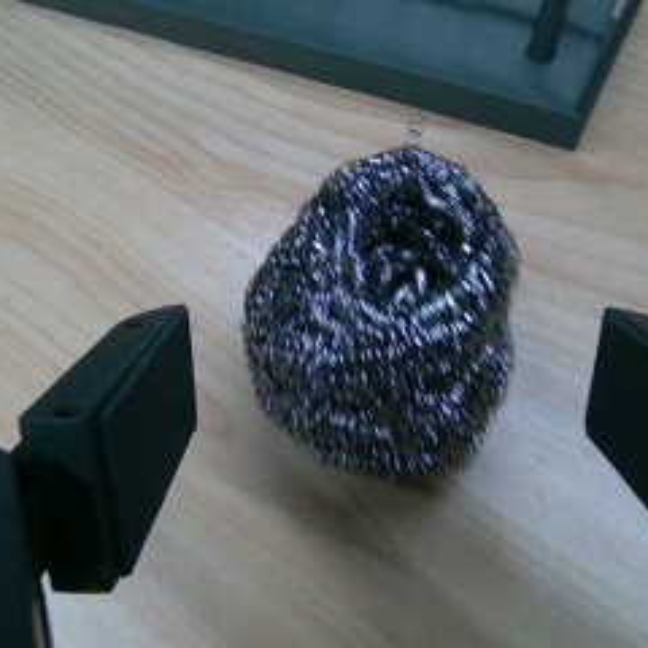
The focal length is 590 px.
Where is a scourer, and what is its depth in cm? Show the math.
Pixel: (384, 317)
Opposite edges: (301, 441), (488, 199)
Size in pixels = sqrt((488 - 301)^2 + (441 - 199)^2) = 306 px
True size ≈ 5.7 cm
Distance = focal length * true size / size in pixels = 590 * 5.7 / 306 = 11.0 cm
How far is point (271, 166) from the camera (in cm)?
18.5
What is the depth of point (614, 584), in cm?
12.5
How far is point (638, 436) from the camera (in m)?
0.09
